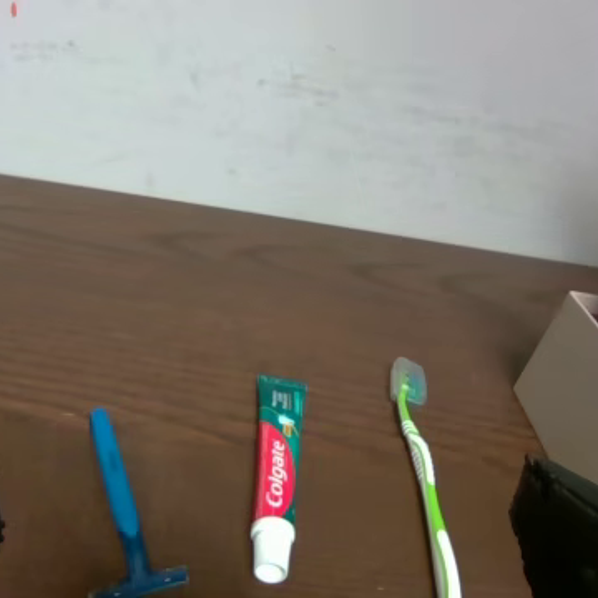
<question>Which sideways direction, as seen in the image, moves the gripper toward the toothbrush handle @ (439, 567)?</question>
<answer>right</answer>
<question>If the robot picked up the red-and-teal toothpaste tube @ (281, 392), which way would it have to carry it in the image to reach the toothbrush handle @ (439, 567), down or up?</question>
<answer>down</answer>
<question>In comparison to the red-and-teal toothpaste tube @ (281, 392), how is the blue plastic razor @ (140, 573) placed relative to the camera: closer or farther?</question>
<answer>closer</answer>
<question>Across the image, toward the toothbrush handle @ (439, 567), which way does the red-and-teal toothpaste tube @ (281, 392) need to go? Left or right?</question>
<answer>right</answer>
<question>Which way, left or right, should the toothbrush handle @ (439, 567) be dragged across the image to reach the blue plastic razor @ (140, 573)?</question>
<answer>left</answer>
